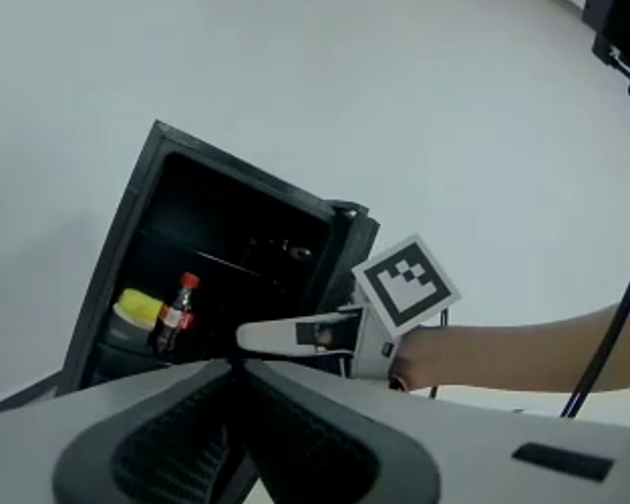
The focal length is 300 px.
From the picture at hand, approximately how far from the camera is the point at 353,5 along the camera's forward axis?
114.1 centimetres

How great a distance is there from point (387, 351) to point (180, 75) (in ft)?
3.870

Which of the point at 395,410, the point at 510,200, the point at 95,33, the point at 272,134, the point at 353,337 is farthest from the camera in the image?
the point at 510,200

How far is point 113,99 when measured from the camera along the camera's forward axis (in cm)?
66.3

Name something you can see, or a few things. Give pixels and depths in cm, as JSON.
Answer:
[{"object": "dark cola bottle", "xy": [176, 313], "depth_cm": 49.3}]

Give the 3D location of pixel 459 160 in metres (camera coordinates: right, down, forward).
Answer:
(0.631, -0.371, 1.256)

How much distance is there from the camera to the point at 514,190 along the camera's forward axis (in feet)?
4.269

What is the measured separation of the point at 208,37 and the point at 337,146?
717 mm

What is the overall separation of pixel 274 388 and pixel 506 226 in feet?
4.893

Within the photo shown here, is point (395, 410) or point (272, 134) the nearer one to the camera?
point (395, 410)

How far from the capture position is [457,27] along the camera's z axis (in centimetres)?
122.2

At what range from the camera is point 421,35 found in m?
1.195

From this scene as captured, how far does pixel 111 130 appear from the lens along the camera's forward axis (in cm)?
71.2

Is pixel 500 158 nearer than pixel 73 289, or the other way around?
pixel 73 289

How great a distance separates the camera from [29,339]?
2.197 feet

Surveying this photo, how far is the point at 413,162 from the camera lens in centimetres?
122.7

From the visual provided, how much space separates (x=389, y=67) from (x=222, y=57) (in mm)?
721

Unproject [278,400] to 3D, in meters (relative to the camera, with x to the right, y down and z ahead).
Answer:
(-0.010, 0.047, 0.093)
